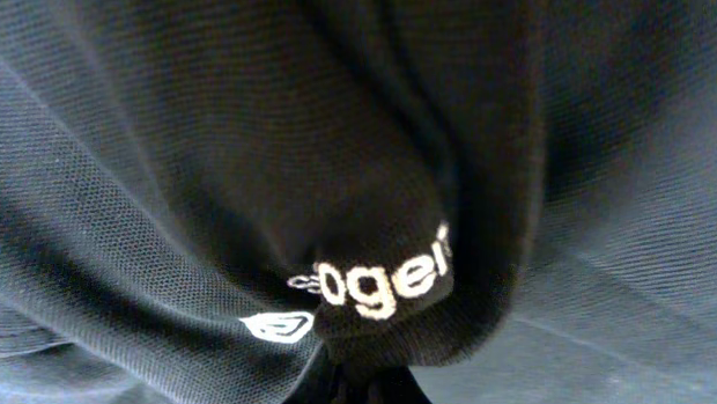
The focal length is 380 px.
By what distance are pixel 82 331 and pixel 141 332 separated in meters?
0.014

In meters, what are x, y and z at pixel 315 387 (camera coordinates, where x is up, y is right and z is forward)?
(-0.030, -0.007, 0.060)

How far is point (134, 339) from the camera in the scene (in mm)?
98

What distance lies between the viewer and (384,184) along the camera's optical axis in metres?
0.069

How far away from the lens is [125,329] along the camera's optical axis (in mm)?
97

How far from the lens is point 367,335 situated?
0.077 m

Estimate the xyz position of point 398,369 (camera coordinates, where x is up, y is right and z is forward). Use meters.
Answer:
(-0.030, 0.007, 0.066)

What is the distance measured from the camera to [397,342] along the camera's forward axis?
0.266 feet

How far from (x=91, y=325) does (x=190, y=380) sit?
0.095ft

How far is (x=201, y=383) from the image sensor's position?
102 mm

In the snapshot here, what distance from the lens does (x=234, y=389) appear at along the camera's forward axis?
103 mm

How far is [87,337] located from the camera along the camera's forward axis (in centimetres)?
9.5

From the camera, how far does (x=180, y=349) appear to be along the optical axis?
3.91 inches

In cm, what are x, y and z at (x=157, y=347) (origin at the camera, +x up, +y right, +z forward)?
(-3.9, -5.4, 9.9)
